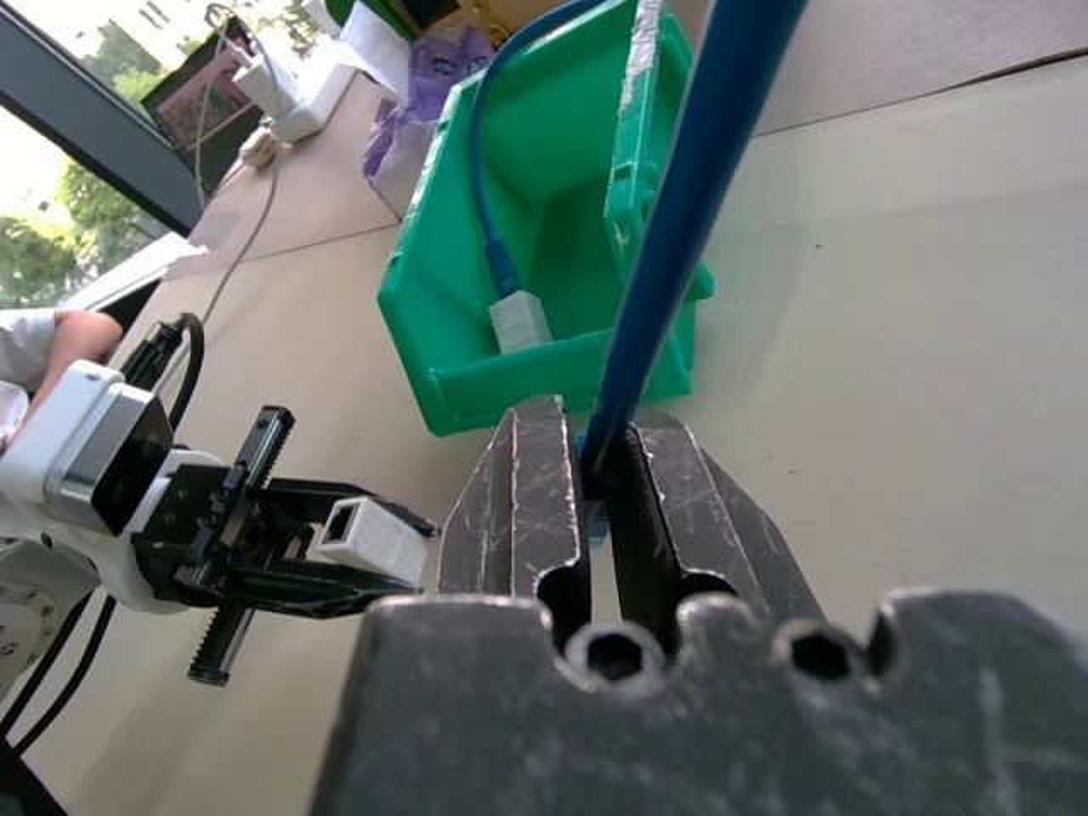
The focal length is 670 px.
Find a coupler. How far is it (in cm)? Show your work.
Position in the image: (366, 532)
Edges: (326, 521), (428, 555)
Apparent size = √((428 - 326)² + (555 - 521)²) = 108 px
Actual size ≈ 3.9 cm
Depth = focal length × actual size / apparent size = 670 × 3.9 / 108 = 24.2 cm
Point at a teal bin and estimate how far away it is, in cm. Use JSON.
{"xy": [561, 366], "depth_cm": 25.4}
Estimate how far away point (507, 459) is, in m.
0.077
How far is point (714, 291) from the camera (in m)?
0.273
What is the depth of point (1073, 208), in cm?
20.5
